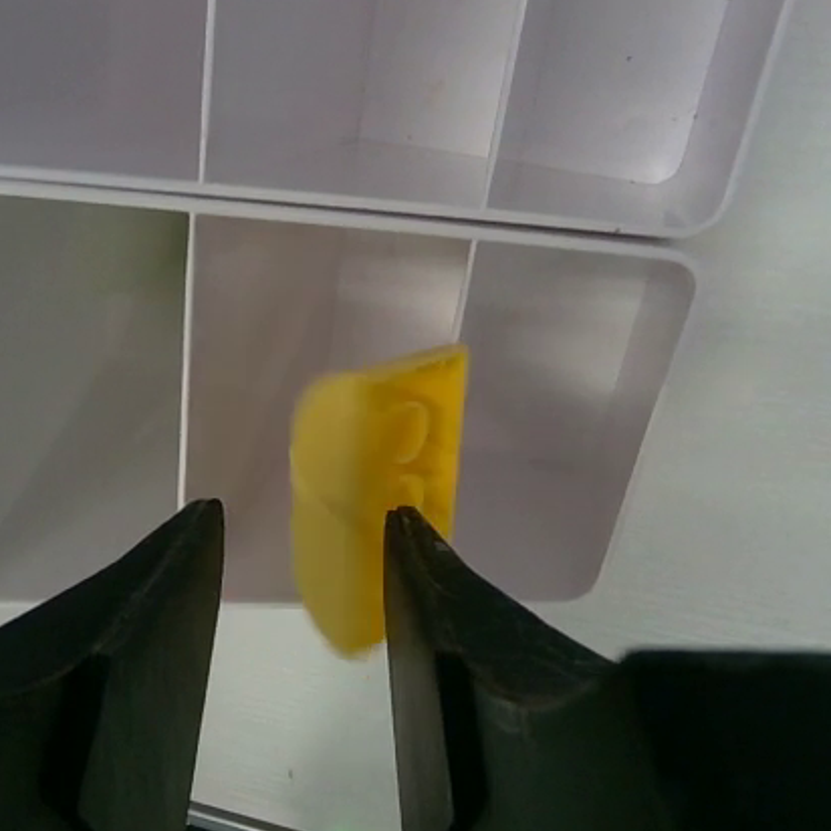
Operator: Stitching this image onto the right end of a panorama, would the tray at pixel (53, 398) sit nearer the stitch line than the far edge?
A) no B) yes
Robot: B
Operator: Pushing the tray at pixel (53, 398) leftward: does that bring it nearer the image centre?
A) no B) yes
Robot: A
